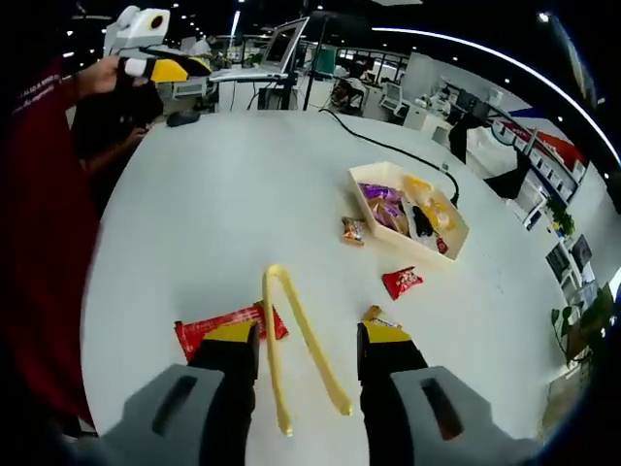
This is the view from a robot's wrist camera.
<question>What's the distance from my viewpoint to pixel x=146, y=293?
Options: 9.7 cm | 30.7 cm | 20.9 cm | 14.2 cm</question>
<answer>14.2 cm</answer>
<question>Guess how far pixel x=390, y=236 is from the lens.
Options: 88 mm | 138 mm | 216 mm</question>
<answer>216 mm</answer>
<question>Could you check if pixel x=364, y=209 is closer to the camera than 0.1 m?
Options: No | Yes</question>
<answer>No</answer>
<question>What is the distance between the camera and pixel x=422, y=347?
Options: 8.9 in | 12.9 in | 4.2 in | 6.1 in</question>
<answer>6.1 in</answer>
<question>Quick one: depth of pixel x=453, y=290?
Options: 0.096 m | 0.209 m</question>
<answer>0.209 m</answer>
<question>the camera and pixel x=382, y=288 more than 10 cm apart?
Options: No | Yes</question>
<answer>Yes</answer>
